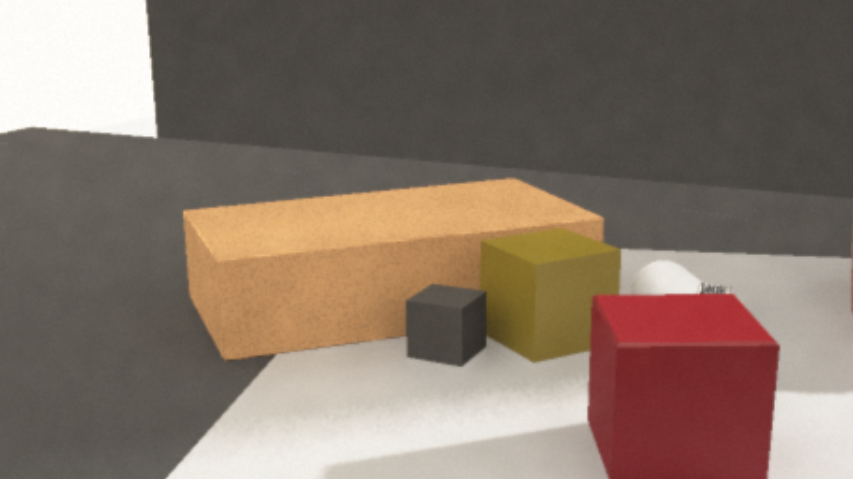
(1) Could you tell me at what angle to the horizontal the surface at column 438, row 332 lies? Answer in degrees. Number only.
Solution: 90
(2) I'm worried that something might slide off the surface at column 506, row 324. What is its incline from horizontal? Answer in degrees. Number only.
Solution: 90
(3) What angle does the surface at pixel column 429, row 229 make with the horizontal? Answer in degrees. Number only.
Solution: 2
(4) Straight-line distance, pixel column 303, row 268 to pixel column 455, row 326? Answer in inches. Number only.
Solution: 2.9
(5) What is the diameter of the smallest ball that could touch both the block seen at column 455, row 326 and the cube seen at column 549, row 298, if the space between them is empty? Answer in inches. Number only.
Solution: 0.3
